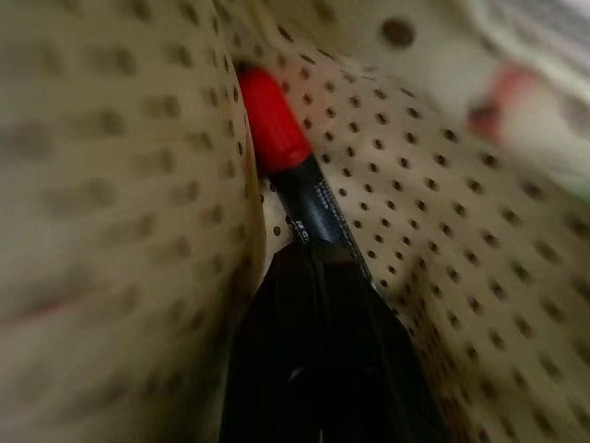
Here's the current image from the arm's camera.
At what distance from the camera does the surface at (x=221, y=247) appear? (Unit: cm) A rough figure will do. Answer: I'd say 8 centimeters.
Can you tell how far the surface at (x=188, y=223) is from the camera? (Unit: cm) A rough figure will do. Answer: That's 7 centimeters.
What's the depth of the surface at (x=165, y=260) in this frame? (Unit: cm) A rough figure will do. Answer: About 6 centimeters.
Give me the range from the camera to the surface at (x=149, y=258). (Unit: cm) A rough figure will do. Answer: The camera is 6 centimeters from the surface at (x=149, y=258).
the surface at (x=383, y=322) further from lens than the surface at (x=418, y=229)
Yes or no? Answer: no
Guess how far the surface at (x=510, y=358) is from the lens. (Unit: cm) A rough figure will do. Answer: About 8 centimeters.
